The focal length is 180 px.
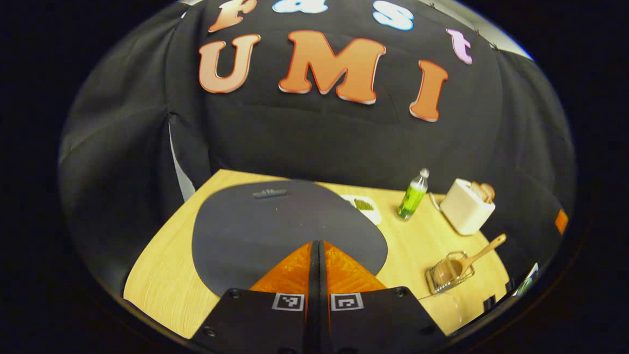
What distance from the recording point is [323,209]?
238 mm

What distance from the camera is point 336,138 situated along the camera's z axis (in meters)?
0.655

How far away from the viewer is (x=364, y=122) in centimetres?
60.7

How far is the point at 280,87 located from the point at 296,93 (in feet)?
0.222

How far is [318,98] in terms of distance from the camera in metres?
0.568

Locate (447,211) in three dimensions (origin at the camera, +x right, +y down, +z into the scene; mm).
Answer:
(540, 164, 536)

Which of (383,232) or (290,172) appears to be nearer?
(383,232)

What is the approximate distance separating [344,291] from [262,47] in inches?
29.92

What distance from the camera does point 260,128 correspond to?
2.153 feet

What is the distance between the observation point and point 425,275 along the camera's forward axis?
29.5 centimetres

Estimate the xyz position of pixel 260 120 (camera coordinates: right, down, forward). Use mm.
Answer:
(-218, -257, 635)

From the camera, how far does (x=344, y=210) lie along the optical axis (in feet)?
0.789

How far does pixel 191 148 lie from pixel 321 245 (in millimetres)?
983

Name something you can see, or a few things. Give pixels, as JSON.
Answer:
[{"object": "matt dark rice cooker lid", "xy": [271, 231]}, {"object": "shiny wire-metal chopstick holder", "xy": [449, 273]}]

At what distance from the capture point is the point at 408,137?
624 millimetres

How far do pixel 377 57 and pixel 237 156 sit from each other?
2.500ft

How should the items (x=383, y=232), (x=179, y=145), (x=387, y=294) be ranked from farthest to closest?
(x=179, y=145) > (x=383, y=232) > (x=387, y=294)

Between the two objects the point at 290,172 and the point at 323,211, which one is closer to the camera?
the point at 323,211
